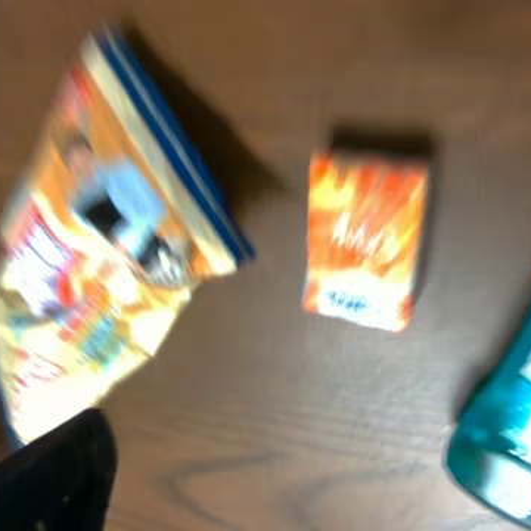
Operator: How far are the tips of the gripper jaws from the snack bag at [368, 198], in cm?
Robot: 13
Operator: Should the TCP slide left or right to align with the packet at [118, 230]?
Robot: left
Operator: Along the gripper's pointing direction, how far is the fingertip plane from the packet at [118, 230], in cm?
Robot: 13
